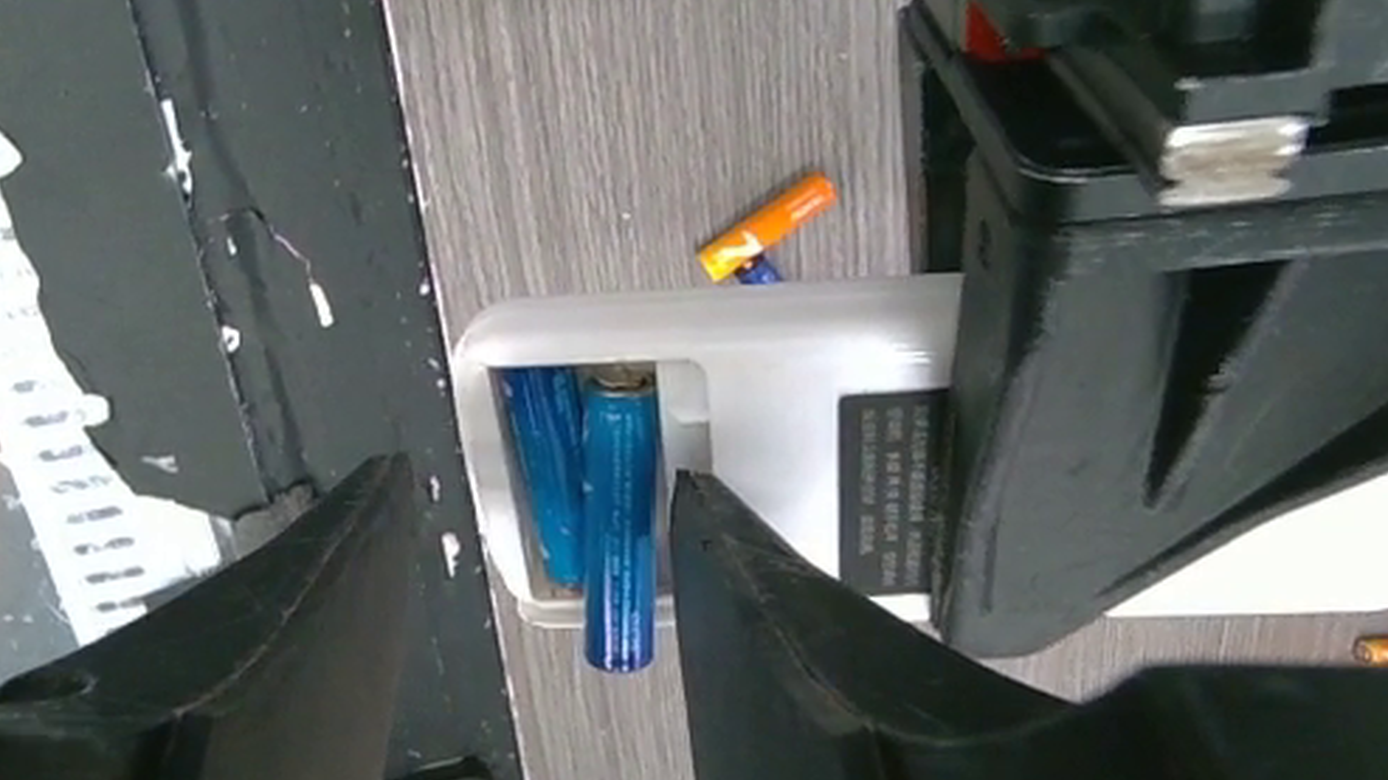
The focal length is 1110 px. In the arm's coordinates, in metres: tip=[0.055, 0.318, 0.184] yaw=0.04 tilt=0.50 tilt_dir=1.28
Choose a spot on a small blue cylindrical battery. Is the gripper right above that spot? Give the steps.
Small blue cylindrical battery: pixel (620, 395)
Going straight down, the gripper lands at: (534, 472)
Gap right in the image: about 0.010 m
Gap up in the image: about 0.014 m
Image right, in the arm's axes = (cos(yaw), sin(yaw)) = (cos(0.04), sin(0.04)) = (0.999, 0.040)
Image up, in the arm's axes = (-sin(yaw), cos(yaw)) = (-0.040, 0.999)
Move = gap right * image right + gap up * image up = 0.010 * (0.999, 0.040) + 0.014 * (-0.040, 0.999) = (0.009, 0.014) m
Target = tip + move = (0.055, 0.318) + (0.009, 0.014) = (0.064, 0.332) m
Length of the move = sqrt(0.009^2 + 0.014^2) = 0.017 m
Lined up (within 0.02 m)? 0.017 < 0.02, so yes
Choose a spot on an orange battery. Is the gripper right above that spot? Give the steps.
Orange battery: pixel (764, 226)
Going straight down, the gripper lands at: (534, 472)
Gap right in the image: about 0.091 m
Gap up in the image: about -0.016 m (measured in the arm's xy plane; from this camera angle, the point appears above the landing spot)
Image right, in the arm's axes = (cos(yaw), sin(yaw)) = (cos(0.04), sin(0.04)) = (0.999, 0.040)
Image up, in the arm's axes = (-sin(yaw), cos(yaw)) = (-0.040, 0.999)
Move = gap right * image right + gap up * image up = 0.091 * (0.999, 0.040) + (-0.016) * (-0.040, 0.999) = (0.092, -0.012) m
Target = tip + move = (0.055, 0.318) + (0.092, -0.012) = (0.147, 0.306) m
Length of the move = sqrt(0.092^2 + (-0.012)^2) = 0.093 m
Lined up (within 0.02 m)? 0.093 >= 0.02, so no
